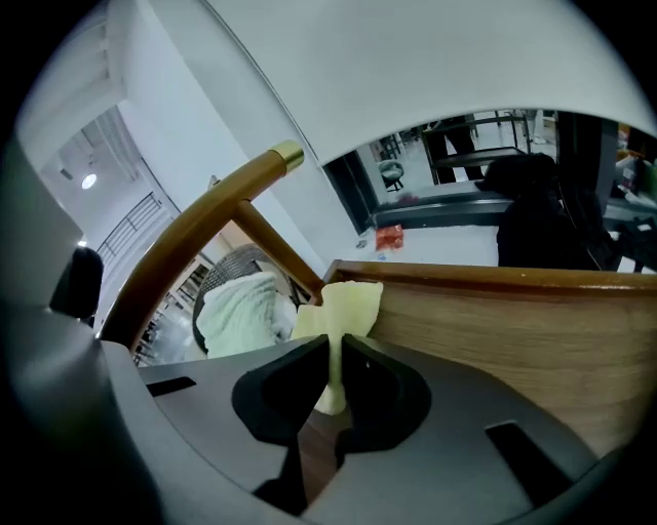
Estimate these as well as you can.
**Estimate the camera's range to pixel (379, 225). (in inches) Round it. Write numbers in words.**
Twenty-six inches.

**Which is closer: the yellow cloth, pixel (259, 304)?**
The yellow cloth.

